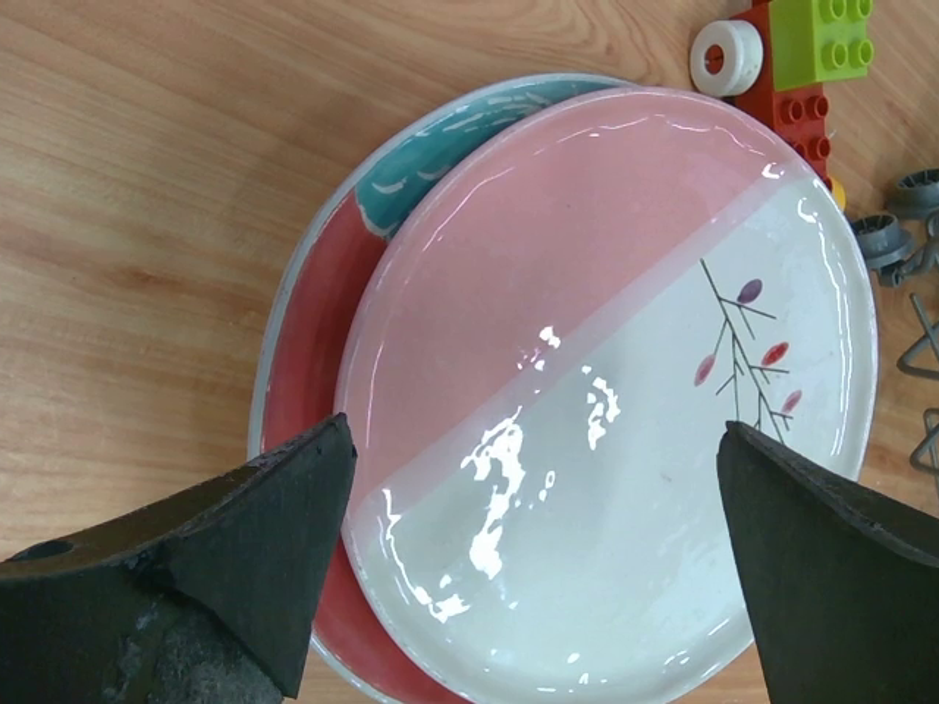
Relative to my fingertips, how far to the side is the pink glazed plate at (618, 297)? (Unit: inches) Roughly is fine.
Roughly 1 inch right for the pink glazed plate at (618, 297).
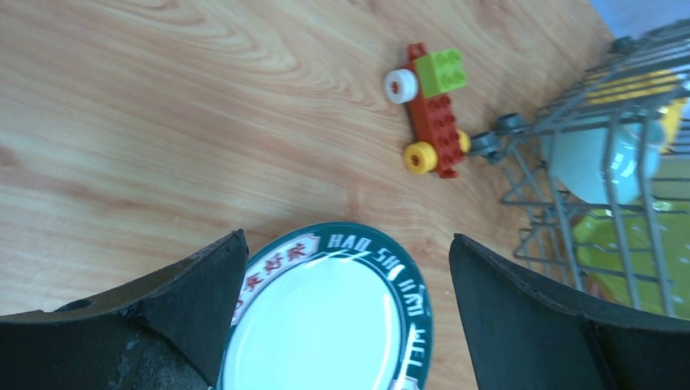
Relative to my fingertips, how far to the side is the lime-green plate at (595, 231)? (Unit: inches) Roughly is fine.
Roughly 12 inches right for the lime-green plate at (595, 231).
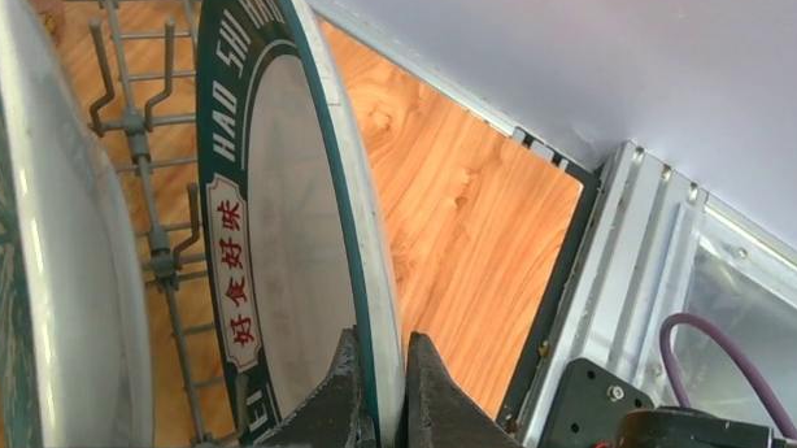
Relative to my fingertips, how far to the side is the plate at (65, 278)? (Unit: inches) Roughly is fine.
Roughly 2 inches left for the plate at (65, 278).
